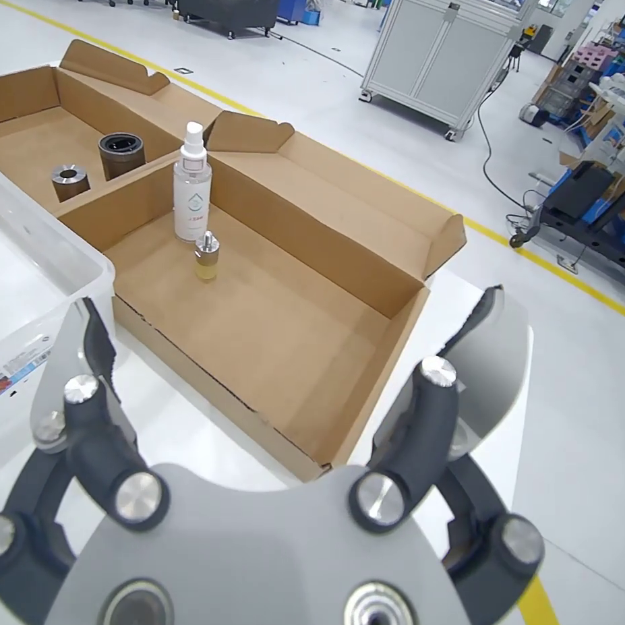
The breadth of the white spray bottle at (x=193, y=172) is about 0.04 m.
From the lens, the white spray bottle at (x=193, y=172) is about 0.33 m away.
